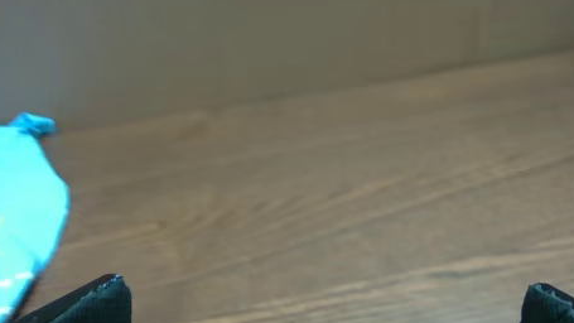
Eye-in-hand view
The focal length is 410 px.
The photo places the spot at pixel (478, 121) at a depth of 47.6 cm.
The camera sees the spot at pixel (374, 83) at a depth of 61.4 cm.
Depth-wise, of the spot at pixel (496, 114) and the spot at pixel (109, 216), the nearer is the spot at pixel (109, 216).
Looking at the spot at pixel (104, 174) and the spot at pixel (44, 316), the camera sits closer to the spot at pixel (44, 316).
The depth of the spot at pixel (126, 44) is 55.0 cm.
